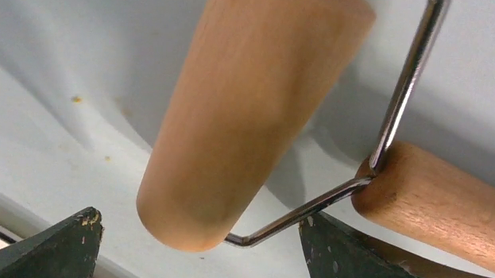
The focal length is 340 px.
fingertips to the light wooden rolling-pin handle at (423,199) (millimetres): 83
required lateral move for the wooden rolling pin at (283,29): right
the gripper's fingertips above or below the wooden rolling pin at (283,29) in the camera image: below
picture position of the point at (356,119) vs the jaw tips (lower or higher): higher
